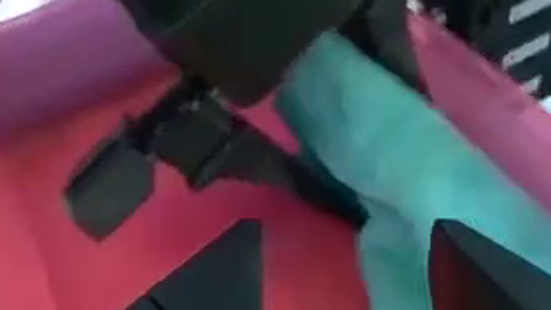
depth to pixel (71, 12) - 0.305 m.
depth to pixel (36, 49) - 0.304 m.
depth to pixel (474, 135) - 0.240 m.
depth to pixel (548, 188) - 0.213 m.
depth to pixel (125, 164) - 0.215 m.
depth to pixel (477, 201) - 0.204 m.
